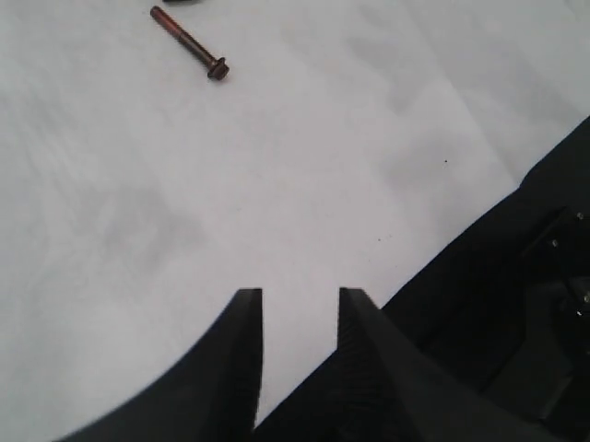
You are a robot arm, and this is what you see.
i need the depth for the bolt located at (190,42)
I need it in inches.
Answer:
14.2
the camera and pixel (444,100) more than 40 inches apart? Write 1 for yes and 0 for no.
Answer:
0
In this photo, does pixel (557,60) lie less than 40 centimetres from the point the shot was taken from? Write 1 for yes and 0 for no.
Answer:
0
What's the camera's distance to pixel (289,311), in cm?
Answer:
35.6
